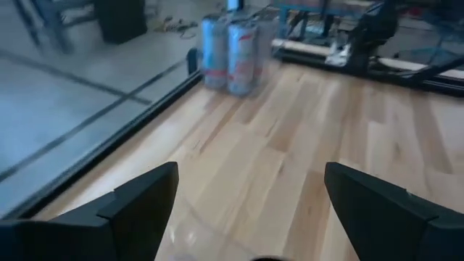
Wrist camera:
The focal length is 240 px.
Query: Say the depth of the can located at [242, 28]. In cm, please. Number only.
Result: 47.2
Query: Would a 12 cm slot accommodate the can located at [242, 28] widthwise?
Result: Yes.
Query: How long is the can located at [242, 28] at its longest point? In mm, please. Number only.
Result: 161
